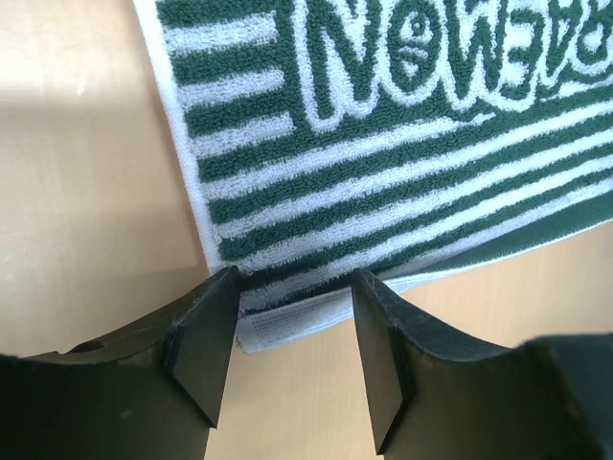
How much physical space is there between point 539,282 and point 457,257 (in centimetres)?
8.7

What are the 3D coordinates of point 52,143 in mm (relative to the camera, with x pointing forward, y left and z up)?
(110, 76, 26)

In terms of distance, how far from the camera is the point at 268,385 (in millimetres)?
169

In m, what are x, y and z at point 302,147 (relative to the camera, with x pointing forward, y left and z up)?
(0.145, 0.002, 0.033)

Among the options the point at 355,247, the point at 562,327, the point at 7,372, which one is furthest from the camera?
the point at 562,327

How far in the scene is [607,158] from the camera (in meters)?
0.227

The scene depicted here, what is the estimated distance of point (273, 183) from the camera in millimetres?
144

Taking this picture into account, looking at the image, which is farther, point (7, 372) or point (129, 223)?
point (129, 223)

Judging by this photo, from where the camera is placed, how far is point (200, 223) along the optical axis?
0.136 m

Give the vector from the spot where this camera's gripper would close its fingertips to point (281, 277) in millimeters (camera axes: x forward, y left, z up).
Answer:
(6, 5, -4)

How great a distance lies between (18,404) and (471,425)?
58 mm

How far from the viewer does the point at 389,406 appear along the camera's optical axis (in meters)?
0.089

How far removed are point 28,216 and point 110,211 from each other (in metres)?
0.022

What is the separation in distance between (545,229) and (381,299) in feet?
0.537

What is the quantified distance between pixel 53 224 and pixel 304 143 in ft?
0.296

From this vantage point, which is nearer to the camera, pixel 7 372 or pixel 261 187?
pixel 7 372

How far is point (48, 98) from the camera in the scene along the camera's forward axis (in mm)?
107

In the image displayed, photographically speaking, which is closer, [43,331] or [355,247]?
[43,331]

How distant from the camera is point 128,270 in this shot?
12.8cm

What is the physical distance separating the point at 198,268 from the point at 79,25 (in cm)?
8.5

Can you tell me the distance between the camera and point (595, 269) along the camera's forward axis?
26.0 centimetres

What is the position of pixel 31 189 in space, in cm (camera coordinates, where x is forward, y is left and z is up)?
(11.0, 8.3, 1.2)

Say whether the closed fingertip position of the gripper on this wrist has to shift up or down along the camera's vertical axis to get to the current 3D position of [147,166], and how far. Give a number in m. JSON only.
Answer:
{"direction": "up", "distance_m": 0.038}

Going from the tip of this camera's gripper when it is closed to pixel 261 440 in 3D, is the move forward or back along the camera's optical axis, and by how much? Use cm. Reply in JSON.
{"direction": "forward", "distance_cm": 2.4}

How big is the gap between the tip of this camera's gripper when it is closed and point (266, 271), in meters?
0.011

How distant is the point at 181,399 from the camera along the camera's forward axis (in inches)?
3.42

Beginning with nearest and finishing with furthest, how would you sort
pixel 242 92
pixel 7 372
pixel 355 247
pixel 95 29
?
1. pixel 7 372
2. pixel 95 29
3. pixel 242 92
4. pixel 355 247
